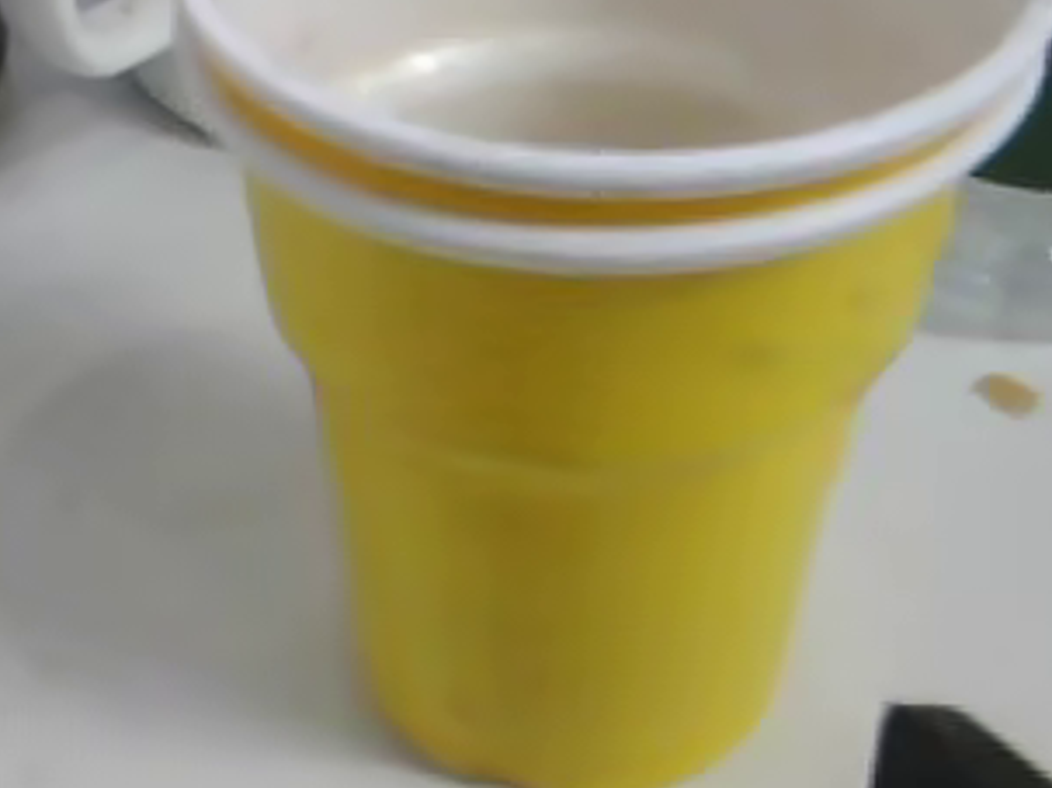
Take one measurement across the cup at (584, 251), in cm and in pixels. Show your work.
Real size ≈ 6.0 cm
Edge pixels: (189, 79), (873, 377)
Size in the image = √((873 - 189)² + (377 - 79)²) = 746 px
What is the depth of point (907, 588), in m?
0.196
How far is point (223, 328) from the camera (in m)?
0.237
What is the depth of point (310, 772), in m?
0.179
